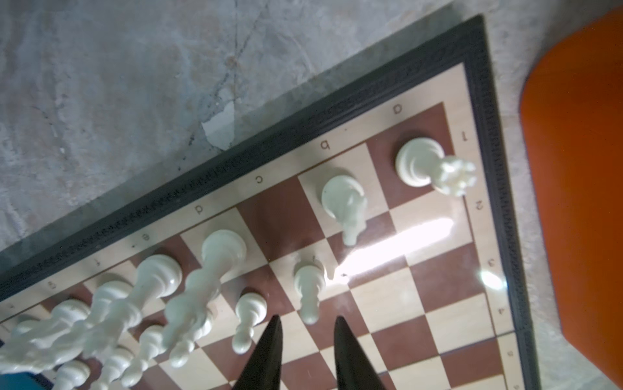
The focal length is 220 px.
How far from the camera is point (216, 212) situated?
10.0cm

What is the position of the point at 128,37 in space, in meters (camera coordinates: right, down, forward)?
(-0.074, -0.063, 0.090)

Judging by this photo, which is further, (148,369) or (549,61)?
(148,369)

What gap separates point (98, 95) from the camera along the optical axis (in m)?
0.10

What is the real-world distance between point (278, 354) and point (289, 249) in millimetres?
40

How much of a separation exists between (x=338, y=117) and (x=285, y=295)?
8.4 centimetres

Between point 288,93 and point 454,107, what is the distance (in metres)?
0.07

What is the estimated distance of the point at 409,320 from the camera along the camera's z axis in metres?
0.12

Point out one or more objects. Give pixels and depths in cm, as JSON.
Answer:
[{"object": "white pawn", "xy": [308, 290], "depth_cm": 10.1}]

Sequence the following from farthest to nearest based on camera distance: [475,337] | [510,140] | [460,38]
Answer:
[475,337] > [510,140] > [460,38]

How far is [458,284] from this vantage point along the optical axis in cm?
11.1

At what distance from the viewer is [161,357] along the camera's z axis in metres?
0.13

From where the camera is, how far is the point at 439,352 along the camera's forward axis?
126mm

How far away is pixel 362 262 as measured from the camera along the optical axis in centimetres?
10.7

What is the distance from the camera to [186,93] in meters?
0.10

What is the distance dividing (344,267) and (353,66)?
8.5 cm

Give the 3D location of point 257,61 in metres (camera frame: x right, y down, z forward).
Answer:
(-0.021, -0.055, 0.092)

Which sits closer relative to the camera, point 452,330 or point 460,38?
point 460,38
